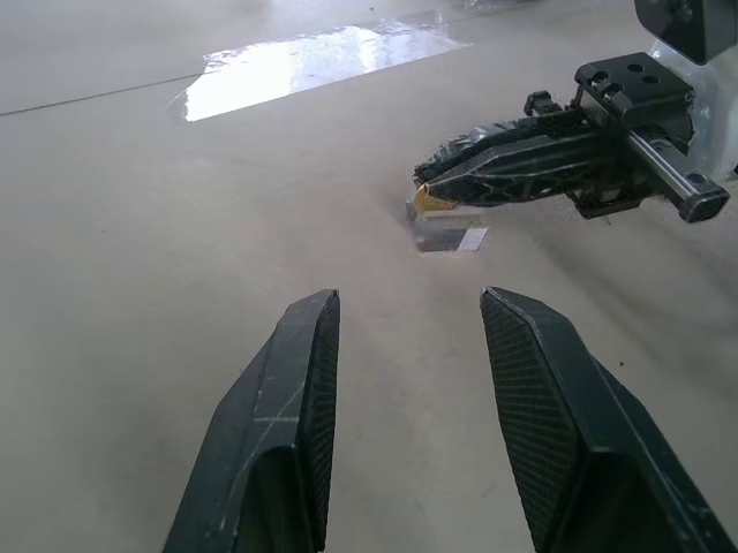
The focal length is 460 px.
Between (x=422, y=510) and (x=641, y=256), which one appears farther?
(x=641, y=256)

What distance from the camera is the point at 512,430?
3.23 inches

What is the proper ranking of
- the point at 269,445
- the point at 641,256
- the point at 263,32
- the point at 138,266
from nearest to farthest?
1. the point at 269,445
2. the point at 138,266
3. the point at 641,256
4. the point at 263,32

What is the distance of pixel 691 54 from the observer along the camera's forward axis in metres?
0.190

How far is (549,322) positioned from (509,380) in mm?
15

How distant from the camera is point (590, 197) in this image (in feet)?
0.661

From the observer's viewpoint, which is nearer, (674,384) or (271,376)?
(271,376)

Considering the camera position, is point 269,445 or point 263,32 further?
point 263,32

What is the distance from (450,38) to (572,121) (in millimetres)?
188

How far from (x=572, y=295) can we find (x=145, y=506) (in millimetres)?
182

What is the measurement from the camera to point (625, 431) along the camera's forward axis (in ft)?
0.197

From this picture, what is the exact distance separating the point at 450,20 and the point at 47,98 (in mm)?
288

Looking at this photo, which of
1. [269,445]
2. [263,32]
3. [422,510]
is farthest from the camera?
[263,32]

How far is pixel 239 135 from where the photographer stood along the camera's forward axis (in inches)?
9.06

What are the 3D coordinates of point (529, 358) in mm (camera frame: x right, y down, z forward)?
(26, 13, 74)

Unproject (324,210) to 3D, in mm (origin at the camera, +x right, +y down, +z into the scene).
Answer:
(-21, -30, 209)

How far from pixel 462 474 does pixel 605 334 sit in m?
0.097

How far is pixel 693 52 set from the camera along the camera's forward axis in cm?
18.8

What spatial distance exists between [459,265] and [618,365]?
0.078 m

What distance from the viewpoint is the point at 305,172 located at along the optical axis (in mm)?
222

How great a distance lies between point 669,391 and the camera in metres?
0.186

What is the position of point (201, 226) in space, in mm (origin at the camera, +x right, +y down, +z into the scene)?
(-71, -21, 190)

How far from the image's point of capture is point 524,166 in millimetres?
186
